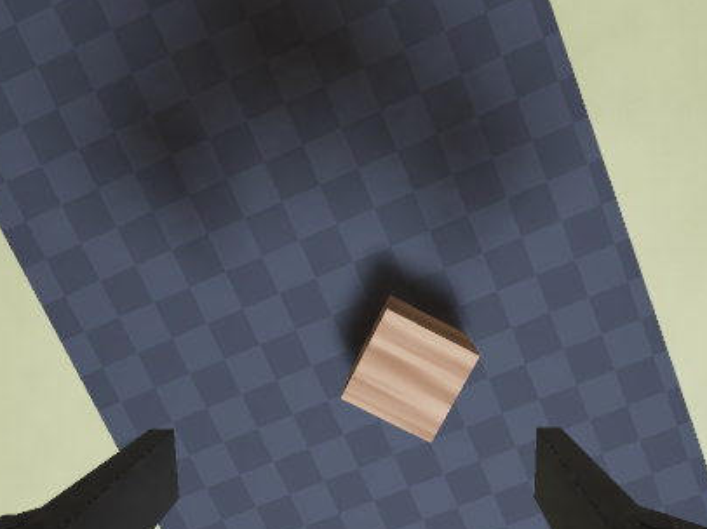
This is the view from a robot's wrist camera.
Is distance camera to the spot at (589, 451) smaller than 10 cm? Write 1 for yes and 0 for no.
0
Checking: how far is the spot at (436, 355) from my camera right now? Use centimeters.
about 18.6 cm
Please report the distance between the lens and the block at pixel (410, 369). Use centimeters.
about 18.7 cm
